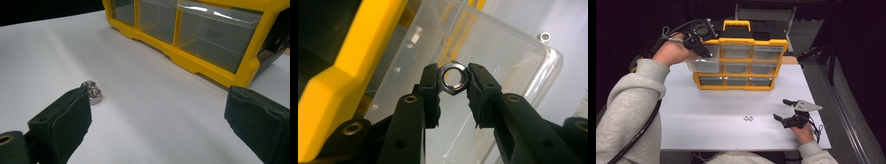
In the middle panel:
the point at (517, 18) z distance from camera - 352 mm
the point at (346, 102) z distance from camera - 69 mm
the point at (553, 57) z distance from camera - 341 mm
the point at (434, 112) z distance from camera - 88 mm
the point at (488, 93) z distance from camera - 81 mm
